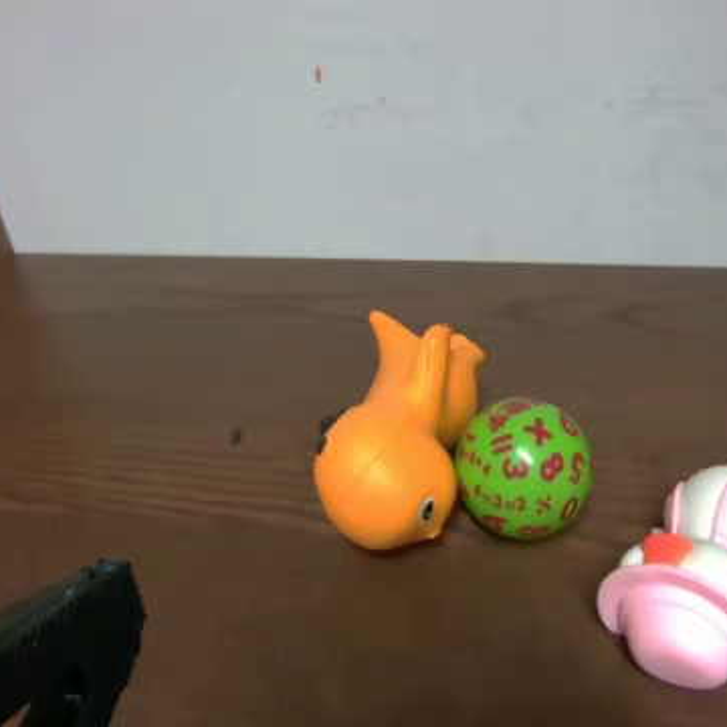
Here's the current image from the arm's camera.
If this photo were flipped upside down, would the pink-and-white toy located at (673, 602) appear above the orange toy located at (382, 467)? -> Yes
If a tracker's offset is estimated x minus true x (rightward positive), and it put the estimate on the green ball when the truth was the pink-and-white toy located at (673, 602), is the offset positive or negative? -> Negative
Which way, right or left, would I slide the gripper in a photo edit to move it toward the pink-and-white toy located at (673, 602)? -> Right
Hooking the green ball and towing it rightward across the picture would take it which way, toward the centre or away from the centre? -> Away from the centre
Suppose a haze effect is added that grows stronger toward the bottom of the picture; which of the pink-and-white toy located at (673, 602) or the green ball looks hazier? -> The pink-and-white toy
